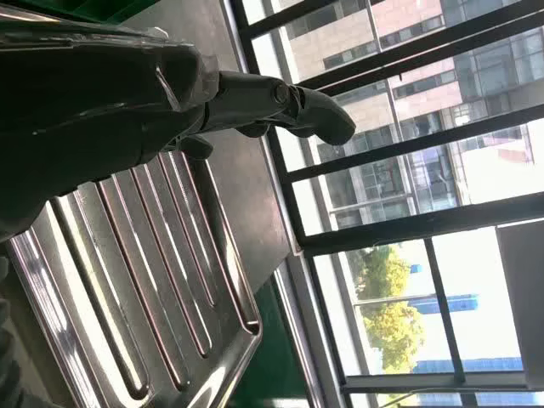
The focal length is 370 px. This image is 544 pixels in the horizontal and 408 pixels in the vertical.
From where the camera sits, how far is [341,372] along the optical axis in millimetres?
2968

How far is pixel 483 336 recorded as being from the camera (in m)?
2.565

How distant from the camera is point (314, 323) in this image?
2.939 meters

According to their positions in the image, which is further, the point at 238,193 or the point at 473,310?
the point at 473,310

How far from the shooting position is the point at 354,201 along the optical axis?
8.794 feet

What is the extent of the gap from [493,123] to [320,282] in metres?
1.597

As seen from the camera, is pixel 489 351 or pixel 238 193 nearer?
pixel 238 193

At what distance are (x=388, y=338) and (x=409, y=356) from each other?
0.628ft

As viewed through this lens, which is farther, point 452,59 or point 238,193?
point 452,59

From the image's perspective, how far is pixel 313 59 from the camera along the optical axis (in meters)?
2.540

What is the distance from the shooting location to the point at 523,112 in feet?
7.185

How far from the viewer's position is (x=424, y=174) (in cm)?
246.7

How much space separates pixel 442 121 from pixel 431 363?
172.0 centimetres

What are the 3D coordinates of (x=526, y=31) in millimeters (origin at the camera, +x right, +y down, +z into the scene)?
(1395, -952, 2113)

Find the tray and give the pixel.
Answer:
(163,280)

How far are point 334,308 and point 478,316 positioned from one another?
3.211ft

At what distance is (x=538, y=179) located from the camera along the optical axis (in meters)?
2.245

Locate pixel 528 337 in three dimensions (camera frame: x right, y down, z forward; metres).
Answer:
(1.593, 0.831, 2.377)
